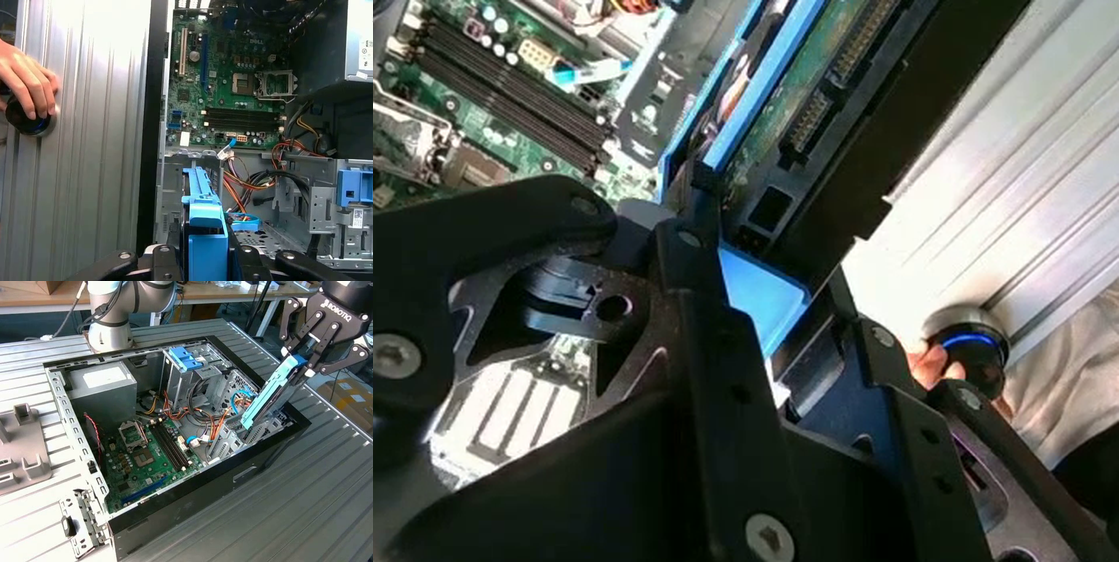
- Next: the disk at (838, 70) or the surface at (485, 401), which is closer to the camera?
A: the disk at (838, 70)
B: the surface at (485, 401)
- A: the disk at (838, 70)
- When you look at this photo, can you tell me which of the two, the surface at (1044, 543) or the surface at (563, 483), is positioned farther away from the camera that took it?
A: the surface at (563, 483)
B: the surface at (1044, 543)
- B: the surface at (1044, 543)
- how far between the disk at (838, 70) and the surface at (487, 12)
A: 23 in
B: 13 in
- B: 13 in
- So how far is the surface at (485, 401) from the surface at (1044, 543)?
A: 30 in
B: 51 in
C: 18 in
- C: 18 in
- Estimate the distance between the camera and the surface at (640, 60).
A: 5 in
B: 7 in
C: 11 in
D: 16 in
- C: 11 in
